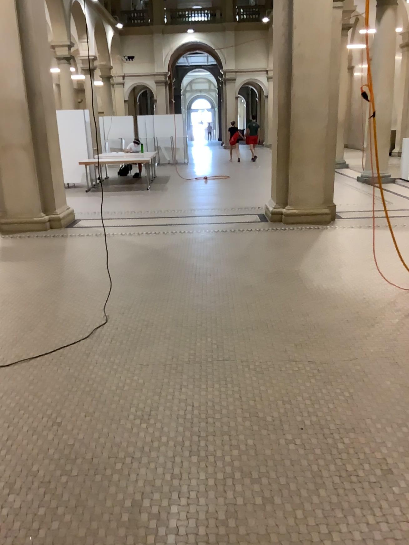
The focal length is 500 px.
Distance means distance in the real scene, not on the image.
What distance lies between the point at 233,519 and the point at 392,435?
96 cm

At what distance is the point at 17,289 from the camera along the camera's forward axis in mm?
4808

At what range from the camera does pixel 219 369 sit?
10.5ft

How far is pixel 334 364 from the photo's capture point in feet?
10.5

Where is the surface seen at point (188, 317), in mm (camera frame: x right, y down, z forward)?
(-128, 367, 4023)

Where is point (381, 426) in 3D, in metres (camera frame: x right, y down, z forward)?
(0.89, 0.78, 2.54)

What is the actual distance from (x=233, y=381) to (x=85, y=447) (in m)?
0.98

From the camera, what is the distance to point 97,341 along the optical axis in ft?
12.0

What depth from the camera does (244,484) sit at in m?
2.17

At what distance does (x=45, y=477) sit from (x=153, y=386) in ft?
2.95

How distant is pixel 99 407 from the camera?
280cm

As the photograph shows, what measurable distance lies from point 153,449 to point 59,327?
70.6 inches

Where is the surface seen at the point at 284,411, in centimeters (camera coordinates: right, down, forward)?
(43, 75, 271)

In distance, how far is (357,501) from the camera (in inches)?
81.0

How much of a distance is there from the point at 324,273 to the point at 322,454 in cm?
277

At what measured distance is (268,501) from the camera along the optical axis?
2.07 meters

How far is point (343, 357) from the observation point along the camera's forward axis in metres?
3.28

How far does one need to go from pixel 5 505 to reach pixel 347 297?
124 inches
